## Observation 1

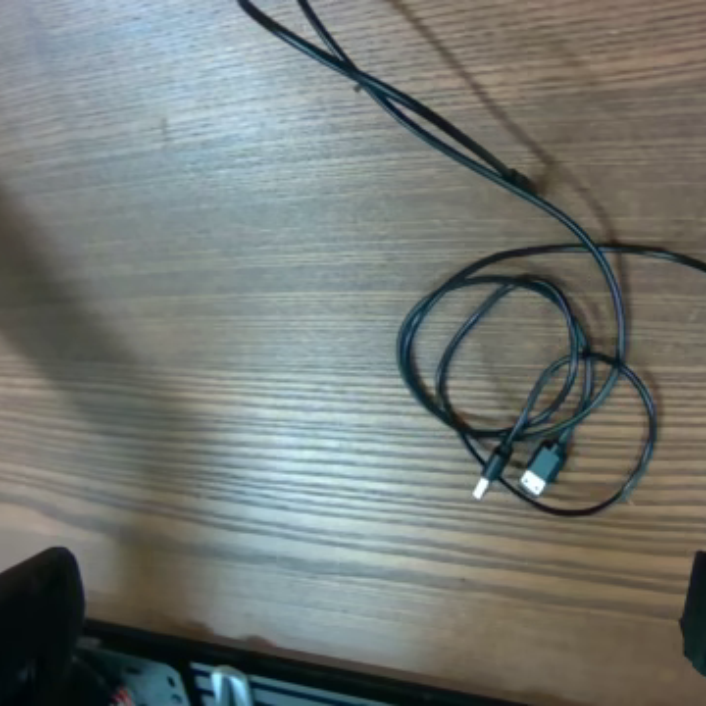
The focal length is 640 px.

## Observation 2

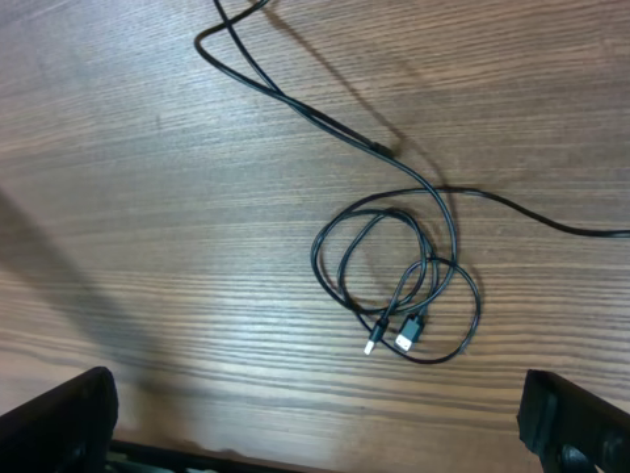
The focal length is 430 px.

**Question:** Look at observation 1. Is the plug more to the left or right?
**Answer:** right

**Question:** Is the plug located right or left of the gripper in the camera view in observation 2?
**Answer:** right

